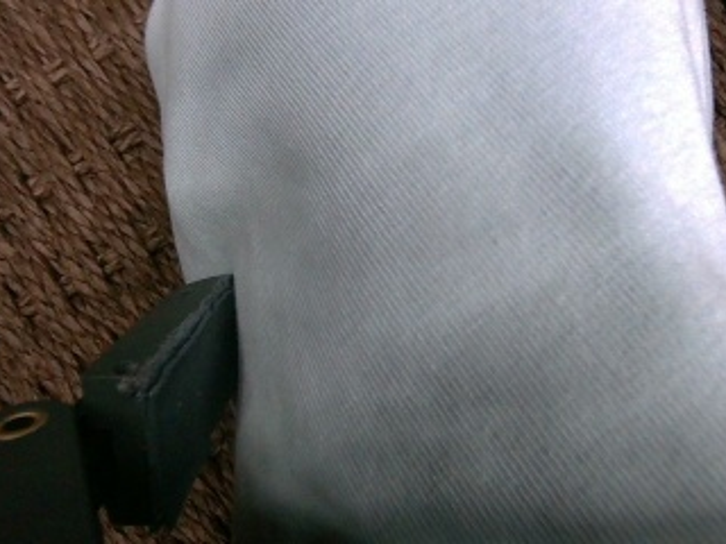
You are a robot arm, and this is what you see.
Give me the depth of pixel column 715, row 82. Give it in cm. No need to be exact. 13 cm.
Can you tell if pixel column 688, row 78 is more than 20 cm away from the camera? No.
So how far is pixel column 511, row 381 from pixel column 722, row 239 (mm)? 34 mm.
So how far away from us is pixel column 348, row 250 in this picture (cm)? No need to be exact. 7 cm.
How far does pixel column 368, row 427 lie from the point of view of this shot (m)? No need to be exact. 0.07 m.
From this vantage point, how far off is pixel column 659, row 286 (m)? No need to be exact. 0.06 m.
